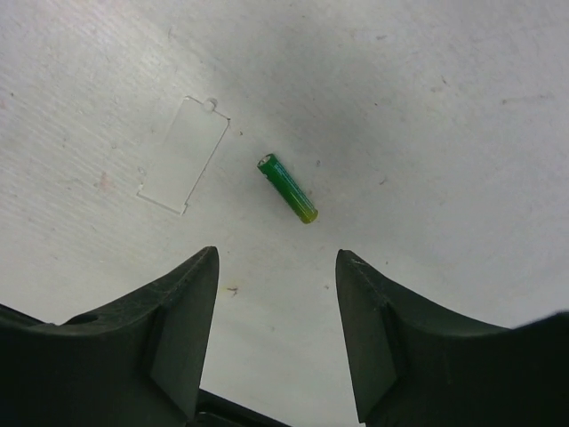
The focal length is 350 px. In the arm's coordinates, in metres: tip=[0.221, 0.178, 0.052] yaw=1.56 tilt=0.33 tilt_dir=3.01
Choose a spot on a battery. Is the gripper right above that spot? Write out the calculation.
Battery: pixel (269, 165)
Where the gripper would land: (273, 198)
Gap right in the picture ≈ -0.002 m
Gap up in the picture ≈ 0.023 m
Picture right, in the arm's axes = (cos(yaw), sin(yaw)) = (cos(1.56), sin(1.56)) = (0.011, 1.000)
Picture up, in the arm's axes = (-sin(yaw), cos(yaw)) = (-1.000, 0.011)
Move = gap right · picture right + gap up · picture up = -0.002 · (0.011, 1.000) + 0.023 · (-1.000, 0.011) = (-0.023, -0.002) m
Goal = tip + move = (0.221, 0.178) + (-0.023, -0.002) = (0.198, 0.176) m
Length of the move = √((-0.023)² + (-0.002)²) = 0.023 m
Lined up (within 0.02 m)? 0.023 ≥ 0.02, so no
